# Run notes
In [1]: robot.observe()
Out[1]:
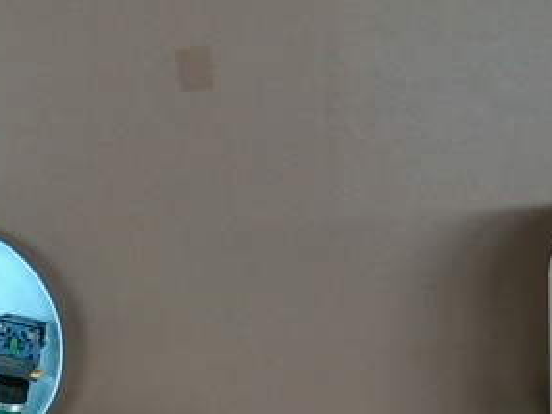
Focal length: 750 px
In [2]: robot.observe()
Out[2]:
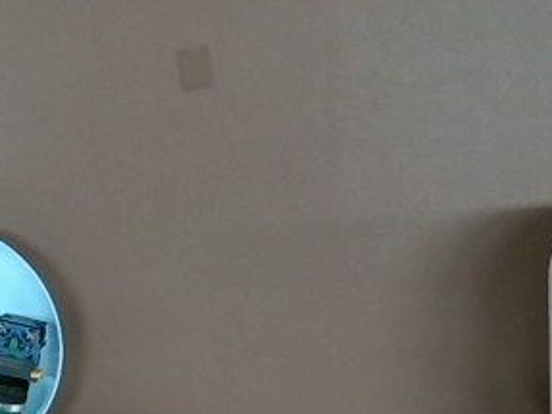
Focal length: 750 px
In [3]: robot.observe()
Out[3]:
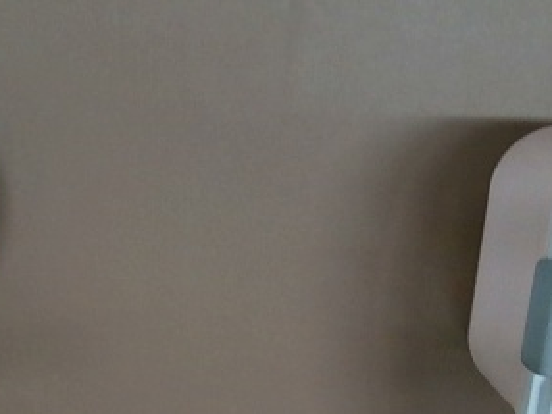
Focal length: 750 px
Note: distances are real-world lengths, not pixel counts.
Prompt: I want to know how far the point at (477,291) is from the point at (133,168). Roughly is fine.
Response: Estimated: 257 mm.

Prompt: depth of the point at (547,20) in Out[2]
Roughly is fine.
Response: The camera is 554 mm from the point at (547,20) in Out[2].

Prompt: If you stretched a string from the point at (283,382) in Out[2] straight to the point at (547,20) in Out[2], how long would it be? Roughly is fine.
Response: The distance is about 315 mm.

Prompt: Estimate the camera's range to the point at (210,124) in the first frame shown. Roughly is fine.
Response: It's about 542 mm away.

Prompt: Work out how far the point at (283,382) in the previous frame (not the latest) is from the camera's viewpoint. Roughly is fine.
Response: Roughly 550 mm.

